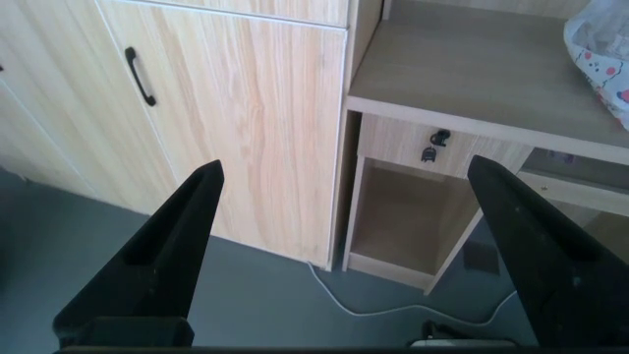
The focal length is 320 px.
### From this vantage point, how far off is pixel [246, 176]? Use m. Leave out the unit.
0.787

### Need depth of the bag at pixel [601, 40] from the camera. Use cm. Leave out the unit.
58.7

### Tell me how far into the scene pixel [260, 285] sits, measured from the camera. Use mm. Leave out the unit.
1047

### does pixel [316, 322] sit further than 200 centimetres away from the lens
No.

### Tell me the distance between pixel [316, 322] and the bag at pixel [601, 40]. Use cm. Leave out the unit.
94.6

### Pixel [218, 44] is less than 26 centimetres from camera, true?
No.

